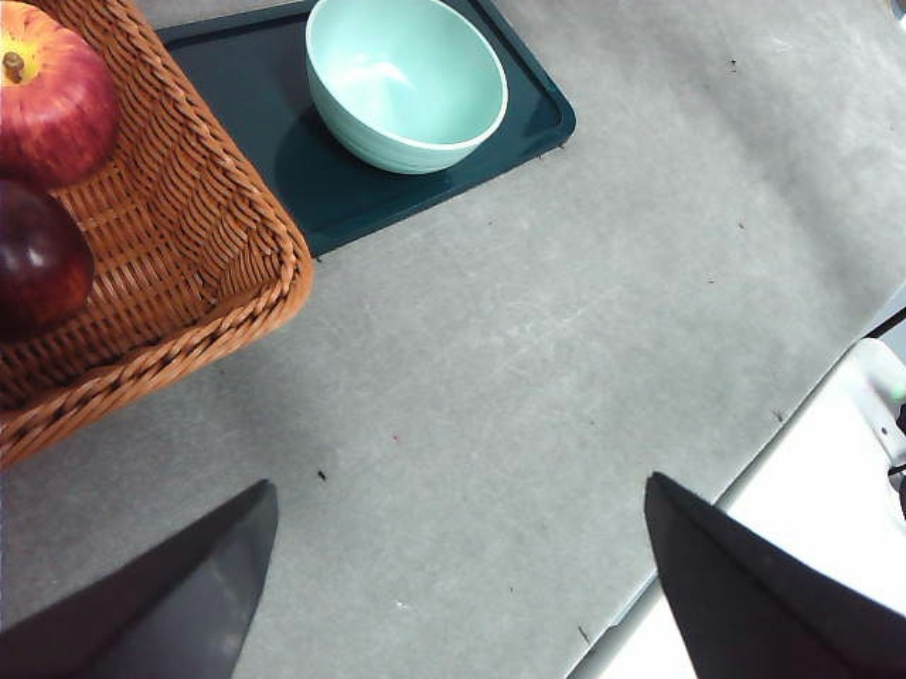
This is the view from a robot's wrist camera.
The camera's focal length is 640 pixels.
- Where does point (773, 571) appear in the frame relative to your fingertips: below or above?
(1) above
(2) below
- 2
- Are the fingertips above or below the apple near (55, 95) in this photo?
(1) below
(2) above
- 1
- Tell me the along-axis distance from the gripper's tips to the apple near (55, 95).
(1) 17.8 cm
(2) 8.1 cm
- 1
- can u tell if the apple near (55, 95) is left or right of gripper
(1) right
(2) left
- 2
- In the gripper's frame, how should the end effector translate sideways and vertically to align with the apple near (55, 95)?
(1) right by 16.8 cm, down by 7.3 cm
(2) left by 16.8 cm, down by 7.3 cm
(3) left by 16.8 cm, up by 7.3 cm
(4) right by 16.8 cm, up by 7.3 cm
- 3
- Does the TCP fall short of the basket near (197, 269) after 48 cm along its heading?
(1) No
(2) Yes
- 1
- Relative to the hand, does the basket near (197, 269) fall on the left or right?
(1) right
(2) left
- 2
